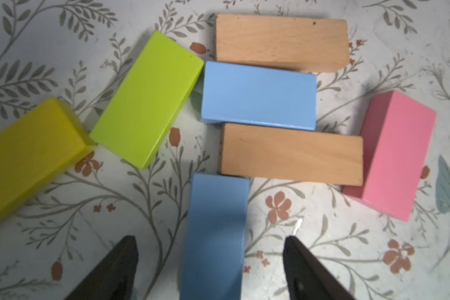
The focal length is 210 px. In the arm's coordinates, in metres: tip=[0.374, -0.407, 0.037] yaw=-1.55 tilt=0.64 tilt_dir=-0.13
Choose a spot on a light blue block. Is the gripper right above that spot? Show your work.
Light blue block: at (248, 94)
Spot straight below the gripper: (208, 242)
Error right in the picture ≈ 0.021 m
Error up in the picture ≈ 0.067 m
Picture right, in the arm's axes = (cos(yaw), sin(yaw)) = (cos(-1.55), sin(-1.55)) = (0.021, -1.000)
Picture up, in the arm's axes = (-sin(yaw), cos(yaw)) = (1.000, 0.021)
Move = error right × picture right + error up × picture up = 0.021 × (0.021, -1.000) + 0.067 × (1.000, 0.021) = (0.067, -0.020) m
Target = tip + move = (0.374, -0.407) + (0.067, -0.020) = (0.441, -0.427) m
Length of the move = √(0.067² + (-0.020)²) = 0.070 m
Lined up (within 0.02 m)? 0.070 ≥ 0.02, so no
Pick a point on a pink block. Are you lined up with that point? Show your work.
Pink block: at (398, 122)
Spot straight below the gripper: (208, 242)
Error right in the picture ≈ 0.105 m
Error up in the picture ≈ 0.054 m
Picture right, in the arm's axes = (cos(yaw), sin(yaw)) = (cos(-1.55), sin(-1.55)) = (0.021, -1.000)
Picture up, in the arm's axes = (-sin(yaw), cos(yaw)) = (1.000, 0.021)
Move = error right × picture right + error up × picture up = 0.105 × (0.021, -1.000) + 0.054 × (1.000, 0.021) = (0.056, -0.104) m
Target = tip + move = (0.374, -0.407) + (0.056, -0.104) = (0.430, -0.511) m
Length of the move = √(0.056² + (-0.104)²) = 0.118 m
Lined up (within 0.02 m)? 0.118 ≥ 0.02, so no
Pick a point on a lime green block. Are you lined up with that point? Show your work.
Lime green block: at (136, 120)
Spot straight below the gripper: (208, 242)
Error right in the picture ≈ -0.035 m
Error up in the picture ≈ 0.054 m
Picture right, in the arm's axes = (cos(yaw), sin(yaw)) = (cos(-1.55), sin(-1.55)) = (0.021, -1.000)
Picture up, in the arm's axes = (-sin(yaw), cos(yaw)) = (1.000, 0.021)
Move = error right × picture right + error up × picture up = -0.035 × (0.021, -1.000) + 0.054 × (1.000, 0.021) = (0.053, 0.036) m
Target = tip + move = (0.374, -0.407) + (0.053, 0.036) = (0.427, -0.371) m
Length of the move = √(0.053² + 0.036²) = 0.064 m
Lined up (within 0.02 m)? 0.064 ≥ 0.02, so no
